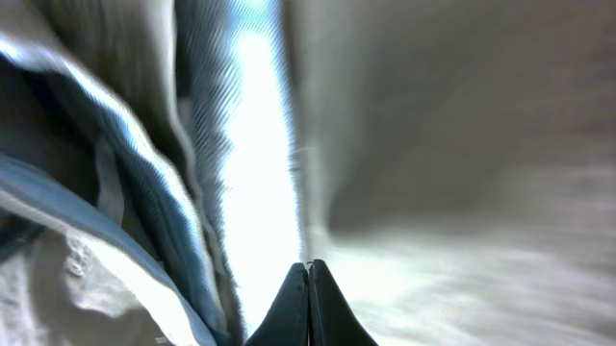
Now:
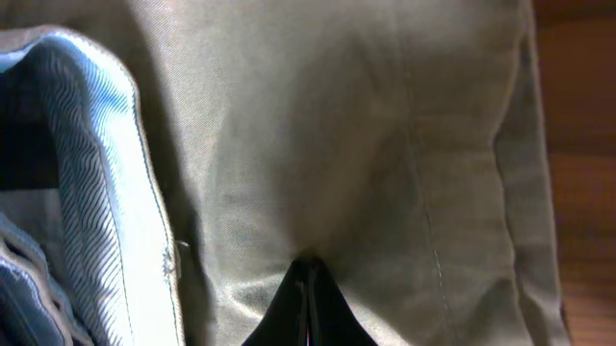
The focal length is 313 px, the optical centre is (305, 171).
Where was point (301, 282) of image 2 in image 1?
on the gripper
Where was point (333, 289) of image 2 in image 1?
on the gripper
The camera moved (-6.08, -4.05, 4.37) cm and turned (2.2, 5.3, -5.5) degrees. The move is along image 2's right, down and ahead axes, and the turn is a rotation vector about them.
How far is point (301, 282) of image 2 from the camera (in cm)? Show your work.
Same point in image 1: it moves with the camera, so can't triangulate
Depth by eye ≈ 7.8 cm
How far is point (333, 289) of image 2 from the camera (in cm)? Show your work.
Same point in image 1: it moves with the camera, so can't triangulate
Depth by eye ≈ 7.3 cm
